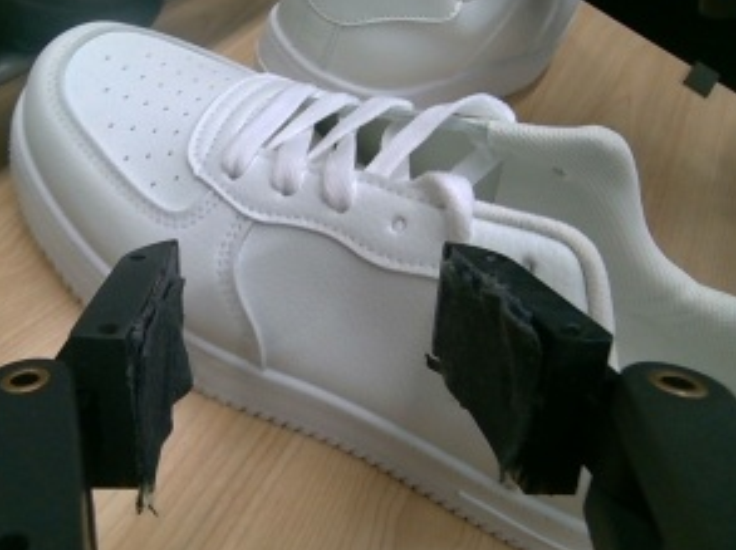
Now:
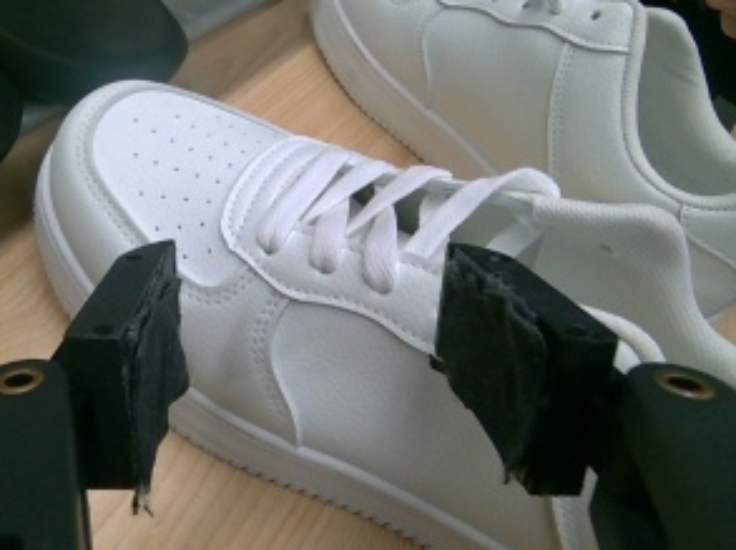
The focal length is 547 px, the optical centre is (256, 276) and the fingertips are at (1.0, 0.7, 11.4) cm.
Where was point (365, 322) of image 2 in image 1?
[325, 241]
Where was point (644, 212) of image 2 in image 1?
[592, 132]
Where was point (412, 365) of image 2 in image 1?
[372, 283]
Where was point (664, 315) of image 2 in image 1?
[616, 239]
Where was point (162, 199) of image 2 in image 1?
[131, 131]
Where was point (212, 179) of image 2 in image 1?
[180, 112]
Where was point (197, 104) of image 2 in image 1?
[168, 45]
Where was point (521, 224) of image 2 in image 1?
[478, 150]
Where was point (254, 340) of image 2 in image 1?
[219, 262]
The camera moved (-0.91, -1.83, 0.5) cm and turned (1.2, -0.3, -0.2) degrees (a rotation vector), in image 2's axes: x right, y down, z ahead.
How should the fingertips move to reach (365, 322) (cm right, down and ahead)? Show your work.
In image 1: (325, 241)
Lens distortion: small
Corrected for the turn = (325, 241) rotated by (-1.2, 0.3, 0.2) degrees = (328, 253)
Disparity in y = 253 - 322 = -69 px
Pixels from centre = 253 - 276 = -23 px
Depth = (focal length × move down - pixels from centre × move ahead) / disparity = (547 × (-1.83) - (-23) × 0.5) / (-69) = (-1001.01 - (-11.5)) / (-69) = -989.51 / (-69) = 14.3 cm
Right of the camera = (x - centre x) × depth / focal length = (365 - 256) × 14.3 / 547 = 2.8 cm
Down from the camera = (y - centre y) × depth / focal length = (322 - 276) × 14.3 / 547 = 1.2 cm
Offset = (right, down, depth) - fingertips = (2.8, 1.2, 14.3) - (1.0, 0.7, 11.4) = (1.8, 0.5, 2.9) cm
Would closing now pinch that exact spot? no
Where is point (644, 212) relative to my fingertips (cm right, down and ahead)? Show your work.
In image 1: (592, 132)
Lens distortion: small
Corrected for the turn = (592, 132) rotated by (-1.2, 0.3, 0.2) degrees = (595, 145)
Disparity in y = 145 - 212 = -67 px
Pixels from centre = 145 - 276 = -131 px
Depth = (focal length × move down - pixels from centre × move ahead) / disparity = (547 × (-1.83) - (-131) × 0.5) / (-67) = (-1001.01 - (-65.5)) / (-67) = -935.51 / (-67) = 14.0 cm
Right of the camera ≈ 10.1 cm
Down from the camera ≈ -1.7 cm
Offset = (right, down, depth) - fingertips = (10.1, -1.7, 14.0) - (1.0, 0.7, 11.4) = (9.1, -2.4, 2.6) cm
Would closing now pinch that exact spot? no
